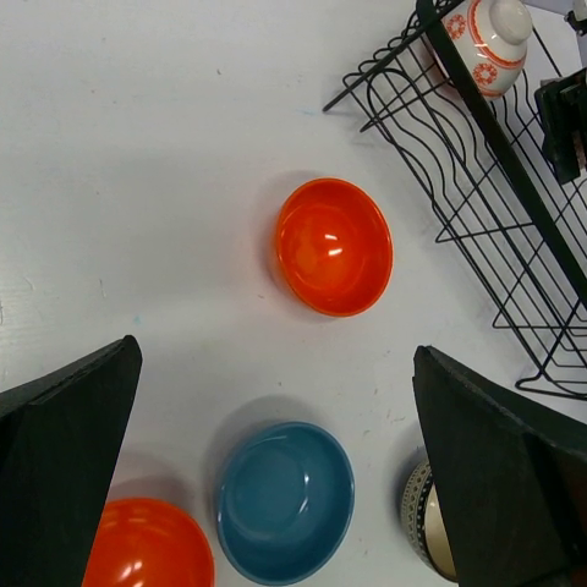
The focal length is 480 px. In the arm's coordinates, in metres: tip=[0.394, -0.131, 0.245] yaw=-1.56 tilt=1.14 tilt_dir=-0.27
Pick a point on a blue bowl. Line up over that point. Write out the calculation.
Blue bowl: pixel (286, 492)
Where the gripper would land: (124, 367)
Gap right in the picture ≈ 0.135 m
Gap up in the picture ≈ -0.098 m
Picture right, in the arm's axes = (cos(yaw), sin(yaw)) = (cos(-1.56), sin(-1.56)) = (0.011, -1.000)
Picture up, in the arm's axes = (-sin(yaw), cos(yaw)) = (1.000, 0.011)
Move = gap right × picture right + gap up × picture up = 0.135 × (0.011, -1.000) + (-0.098) × (1.000, 0.011) = (-0.097, -0.136) m
New position = tip + move = (0.394, -0.131) + (-0.097, -0.136) = (0.297, -0.267) m
Length of the move = √((-0.097)² + (-0.136)²) = 0.167 m
Lined up already (within 0.02 m)? 0.167 ≥ 0.02, so no
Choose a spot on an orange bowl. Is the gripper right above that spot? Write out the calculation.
Orange bowl: pixel (333, 237)
Where the gripper would land: (124, 367)
Gap right in the picture ≈ 0.159 m
Gap up in the picture ≈ 0.114 m
Picture right, in the arm's axes = (cos(yaw), sin(yaw)) = (cos(-1.56), sin(-1.56)) = (0.011, -1.000)
Picture up, in the arm's axes = (-sin(yaw), cos(yaw)) = (1.000, 0.011)
Move = gap right × picture right + gap up × picture up = 0.159 × (0.011, -1.000) + 0.114 × (1.000, 0.011) = (0.116, -0.158) m
New position = tip + move = (0.394, -0.131) + (0.116, -0.158) = (0.510, -0.289) m
Length of the move = √(0.116² + (-0.158)²) = 0.196 m
Lined up (within 0.02 m)? 0.196 ≥ 0.02, so no
